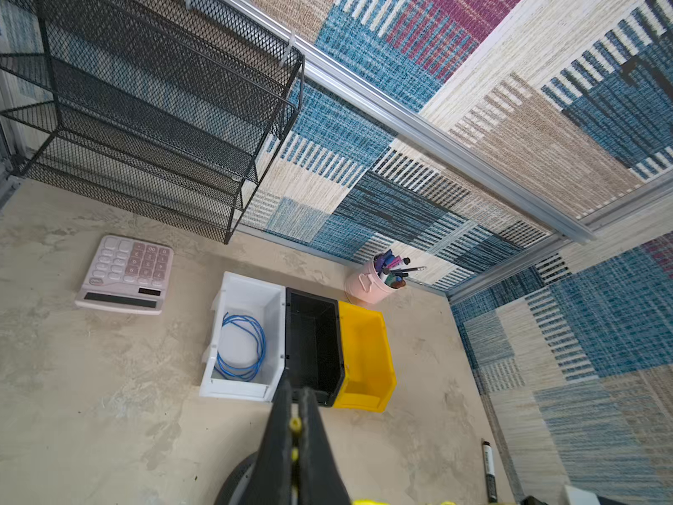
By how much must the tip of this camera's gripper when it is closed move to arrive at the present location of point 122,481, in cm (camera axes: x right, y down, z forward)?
(-26.3, 23.0, 24.3)

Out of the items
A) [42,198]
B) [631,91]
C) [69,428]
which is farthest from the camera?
[631,91]

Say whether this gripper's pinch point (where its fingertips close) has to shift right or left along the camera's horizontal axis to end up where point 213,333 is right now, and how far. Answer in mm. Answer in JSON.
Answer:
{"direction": "left", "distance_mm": 178}

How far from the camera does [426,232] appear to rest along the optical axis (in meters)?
0.788

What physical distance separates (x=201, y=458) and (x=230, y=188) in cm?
43.6

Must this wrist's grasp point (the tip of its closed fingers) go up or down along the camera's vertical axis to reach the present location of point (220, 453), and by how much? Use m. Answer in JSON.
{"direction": "down", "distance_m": 0.237}

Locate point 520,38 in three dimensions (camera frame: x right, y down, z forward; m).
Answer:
(0.260, -0.287, 0.438)

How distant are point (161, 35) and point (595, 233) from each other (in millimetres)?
977

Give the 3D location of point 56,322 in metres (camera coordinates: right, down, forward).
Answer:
(-0.414, 0.099, 0.366)

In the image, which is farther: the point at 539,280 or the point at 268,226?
the point at 539,280

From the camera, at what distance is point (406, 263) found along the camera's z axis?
0.698m

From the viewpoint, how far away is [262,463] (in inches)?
2.50

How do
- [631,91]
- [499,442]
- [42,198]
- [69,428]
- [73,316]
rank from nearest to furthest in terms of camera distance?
[69,428], [73,316], [42,198], [631,91], [499,442]

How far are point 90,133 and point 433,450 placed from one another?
898mm

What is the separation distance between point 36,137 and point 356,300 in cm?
71.3

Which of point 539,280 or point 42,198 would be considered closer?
point 42,198

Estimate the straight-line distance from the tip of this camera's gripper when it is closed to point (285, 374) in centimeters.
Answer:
39.8

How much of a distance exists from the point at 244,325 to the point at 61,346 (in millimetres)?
273

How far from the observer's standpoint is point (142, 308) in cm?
40.7

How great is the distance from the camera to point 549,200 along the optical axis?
0.728 metres

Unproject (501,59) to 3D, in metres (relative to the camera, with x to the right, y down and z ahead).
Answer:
(0.245, -0.273, 0.459)

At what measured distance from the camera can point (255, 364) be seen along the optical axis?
19.70 inches

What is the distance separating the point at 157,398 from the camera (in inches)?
15.72

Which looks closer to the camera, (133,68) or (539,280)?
(133,68)

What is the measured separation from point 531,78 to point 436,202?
10.76 inches

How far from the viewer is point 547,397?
782mm

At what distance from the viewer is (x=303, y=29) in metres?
0.390
